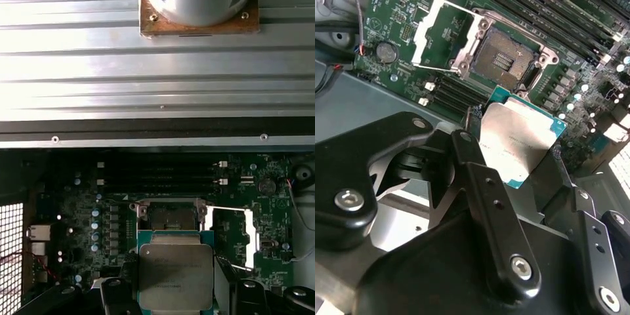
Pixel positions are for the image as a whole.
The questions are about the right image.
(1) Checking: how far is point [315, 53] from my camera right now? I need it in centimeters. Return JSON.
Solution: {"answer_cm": 29.4}
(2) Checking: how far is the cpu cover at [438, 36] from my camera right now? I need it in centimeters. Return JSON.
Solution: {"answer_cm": 26.9}
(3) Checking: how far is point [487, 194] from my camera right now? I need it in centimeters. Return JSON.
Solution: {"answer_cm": 8.1}
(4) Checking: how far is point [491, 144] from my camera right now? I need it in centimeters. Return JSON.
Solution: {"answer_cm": 14.8}
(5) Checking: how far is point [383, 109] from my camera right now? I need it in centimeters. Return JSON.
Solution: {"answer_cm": 27.8}
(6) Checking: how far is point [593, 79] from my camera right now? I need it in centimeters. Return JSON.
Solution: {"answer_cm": 28.0}
